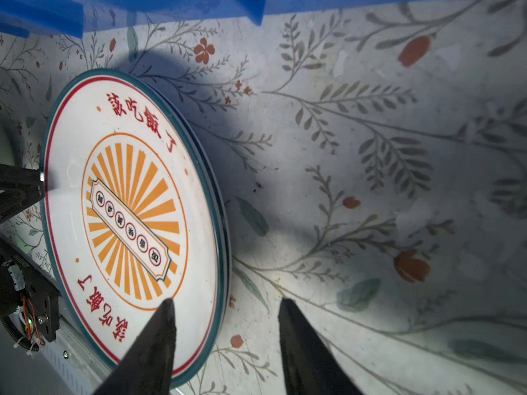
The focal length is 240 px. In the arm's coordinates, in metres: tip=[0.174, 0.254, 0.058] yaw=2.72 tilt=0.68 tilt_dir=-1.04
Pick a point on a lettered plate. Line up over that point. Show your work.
Lettered plate: at (135, 223)
Going straight down, the gripper lands at: (272, 265)
Gap right in the image ≈ -0.101 m
Gap up in the image ≈ 0.010 m
Image right, in the arm's axes = (cos(yaw), sin(yaw)) = (cos(2.72), sin(2.72)) = (-0.912, 0.409)
Image up, in the arm's axes = (-sin(yaw), cos(yaw)) = (-0.409, -0.912)
Move = gap right · image right + gap up · image up = -0.101 · (-0.912, 0.409) + 0.010 · (-0.409, -0.912) = (0.088, -0.050) m
New position = tip + move = (0.174, 0.254) + (0.088, -0.050) = (0.262, 0.204) m
Length of the move = √(0.088² + (-0.050)²) = 0.101 m
Already lined up (within 0.02 m)? 0.101 ≥ 0.02, so no
